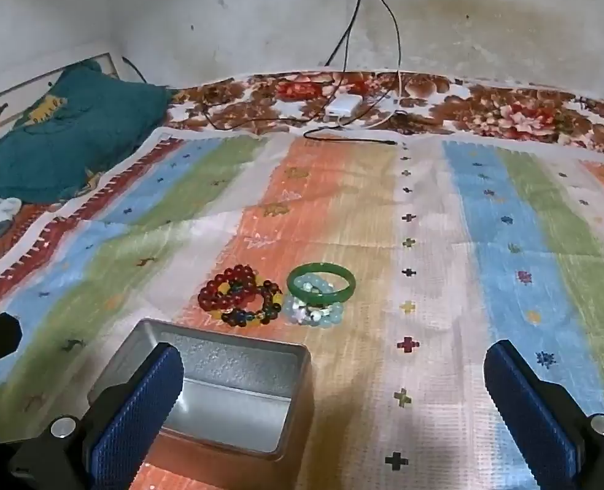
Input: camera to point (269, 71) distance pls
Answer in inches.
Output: Roughly 44.5 inches from the viewpoint.
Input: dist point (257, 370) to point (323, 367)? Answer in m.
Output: I'd say 0.066 metres.
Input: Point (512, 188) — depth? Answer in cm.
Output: It's 57.7 centimetres away.
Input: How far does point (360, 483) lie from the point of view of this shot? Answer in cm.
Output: Roughly 21.8 centimetres from the viewpoint.
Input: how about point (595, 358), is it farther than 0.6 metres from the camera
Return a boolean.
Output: False
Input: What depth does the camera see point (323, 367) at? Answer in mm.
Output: Around 318 millimetres.
